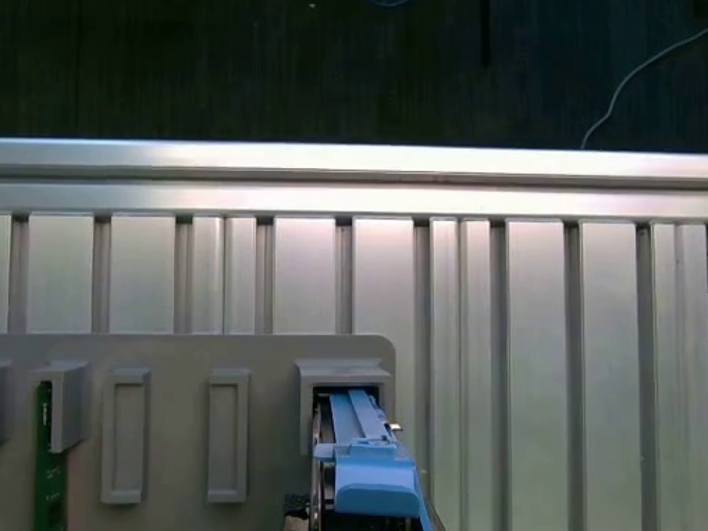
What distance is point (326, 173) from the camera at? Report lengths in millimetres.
277 millimetres
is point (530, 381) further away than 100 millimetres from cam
Yes
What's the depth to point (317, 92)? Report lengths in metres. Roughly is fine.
1.12 metres
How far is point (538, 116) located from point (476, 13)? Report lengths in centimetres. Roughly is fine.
25 centimetres
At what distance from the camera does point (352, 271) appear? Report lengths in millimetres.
278 millimetres
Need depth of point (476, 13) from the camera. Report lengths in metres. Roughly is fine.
1.17 metres
